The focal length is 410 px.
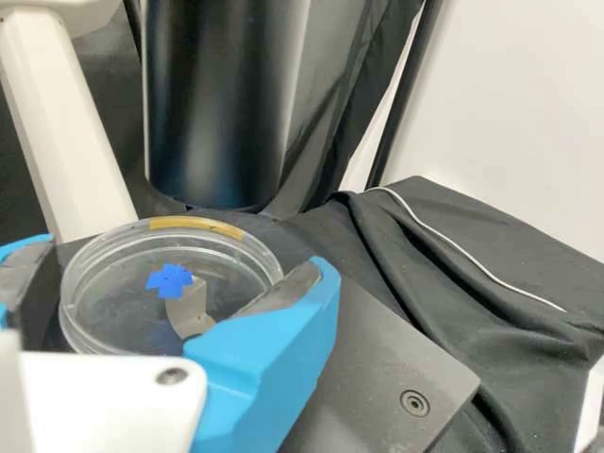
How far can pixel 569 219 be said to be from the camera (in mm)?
755

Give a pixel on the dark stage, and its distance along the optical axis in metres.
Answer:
[364, 377], 0.179 metres

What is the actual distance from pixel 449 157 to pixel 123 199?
751 millimetres

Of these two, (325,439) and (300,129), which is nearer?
(325,439)

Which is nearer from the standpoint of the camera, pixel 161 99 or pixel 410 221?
pixel 161 99

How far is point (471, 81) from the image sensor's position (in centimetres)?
79.6

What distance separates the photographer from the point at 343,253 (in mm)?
590

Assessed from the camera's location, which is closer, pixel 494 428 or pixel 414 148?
pixel 494 428

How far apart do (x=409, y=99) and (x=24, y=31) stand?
0.773 meters

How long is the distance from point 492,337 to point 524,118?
462 mm

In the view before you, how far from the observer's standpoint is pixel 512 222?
0.775 meters

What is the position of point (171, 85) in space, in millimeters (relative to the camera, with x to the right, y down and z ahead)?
(-36, -38, 112)

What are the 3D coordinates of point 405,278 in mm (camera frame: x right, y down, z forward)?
(134, 71, 553)

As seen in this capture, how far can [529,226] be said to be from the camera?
77.4cm

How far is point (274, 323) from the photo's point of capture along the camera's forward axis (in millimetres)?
86

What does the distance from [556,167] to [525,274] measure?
0.242 m

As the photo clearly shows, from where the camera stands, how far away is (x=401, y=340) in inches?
7.90

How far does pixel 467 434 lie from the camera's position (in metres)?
0.372

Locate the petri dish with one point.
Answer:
(122, 270)
